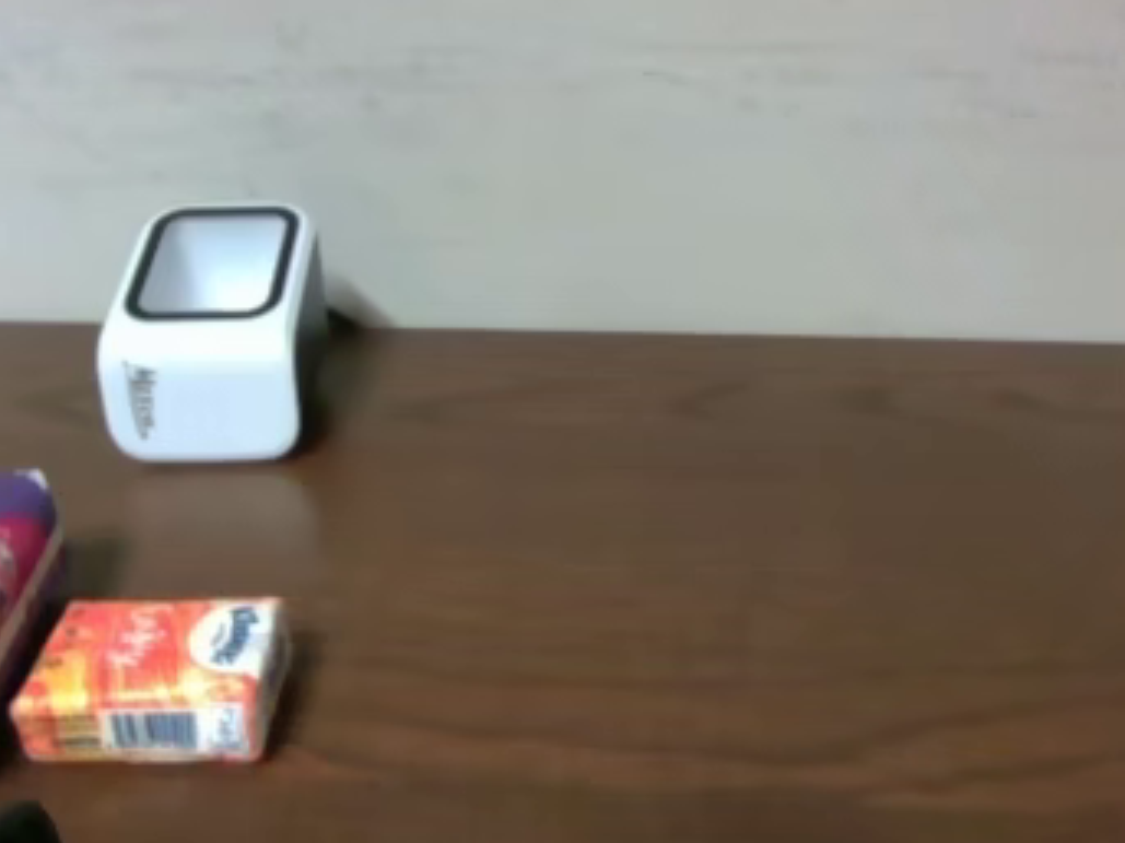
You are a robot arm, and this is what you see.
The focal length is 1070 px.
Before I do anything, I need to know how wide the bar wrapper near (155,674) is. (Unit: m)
0.050 m.
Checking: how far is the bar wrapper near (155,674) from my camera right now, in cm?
31.5 cm.
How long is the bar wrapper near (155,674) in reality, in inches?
2.9 in.
